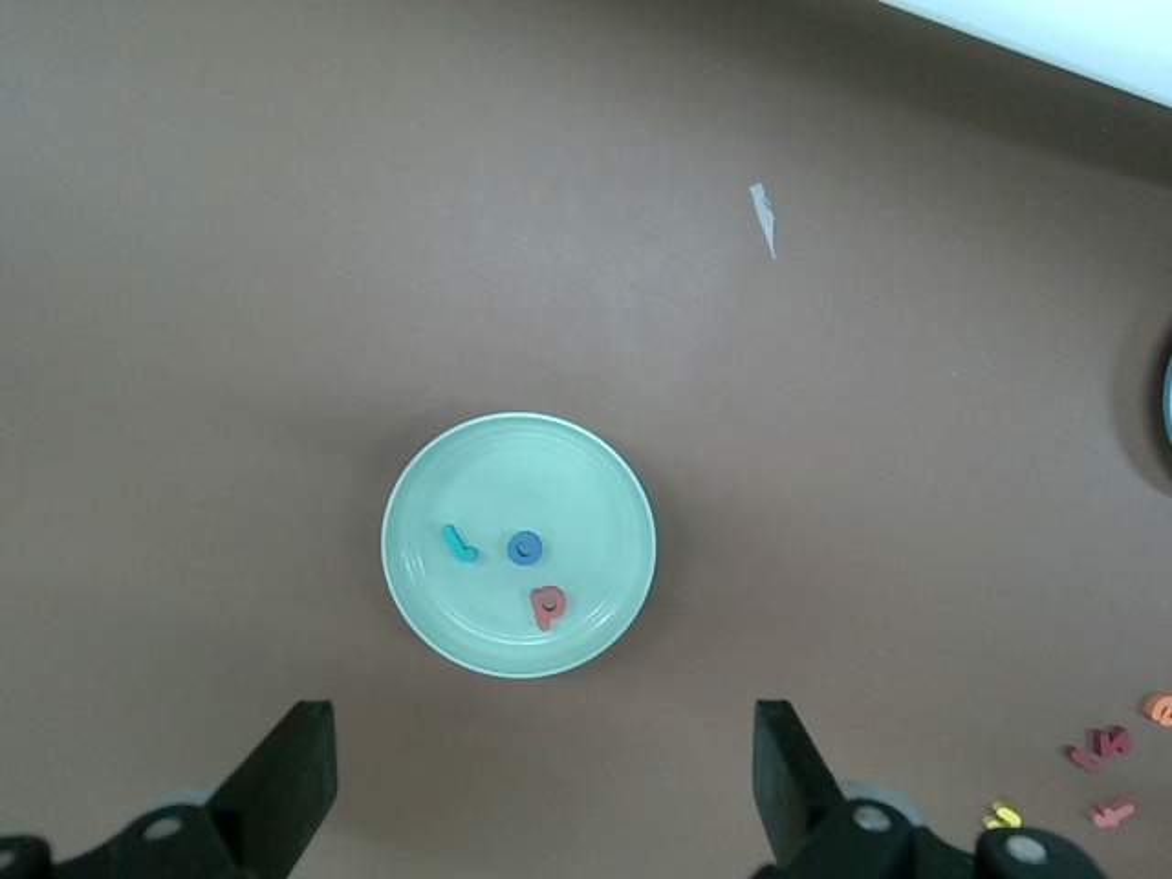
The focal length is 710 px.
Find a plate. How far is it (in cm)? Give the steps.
Location: (515, 504)
Edge pixels: (383, 544), (654, 544)
Size in pixels = 654 − 383 = 271 px
Actual size ≈ 19.7 cm
Distance from the camera = focal length × actual size / size in pixels = 710 × 19.7 / 271 = 51.6 cm
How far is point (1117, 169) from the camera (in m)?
0.508
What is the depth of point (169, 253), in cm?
50.5
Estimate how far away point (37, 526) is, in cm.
53.1
